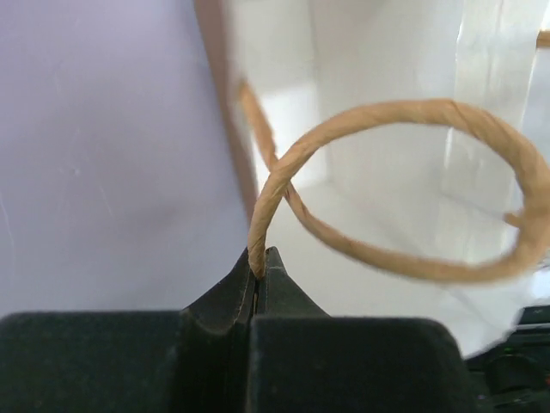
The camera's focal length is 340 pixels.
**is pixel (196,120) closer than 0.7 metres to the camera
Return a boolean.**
true

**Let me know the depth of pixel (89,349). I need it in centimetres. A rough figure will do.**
3 centimetres

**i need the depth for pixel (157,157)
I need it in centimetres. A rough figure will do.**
30 centimetres

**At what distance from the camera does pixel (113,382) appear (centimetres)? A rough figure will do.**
3 centimetres

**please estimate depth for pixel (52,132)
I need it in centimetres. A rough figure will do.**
26 centimetres

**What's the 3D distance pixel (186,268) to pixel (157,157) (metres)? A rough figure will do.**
0.11 metres

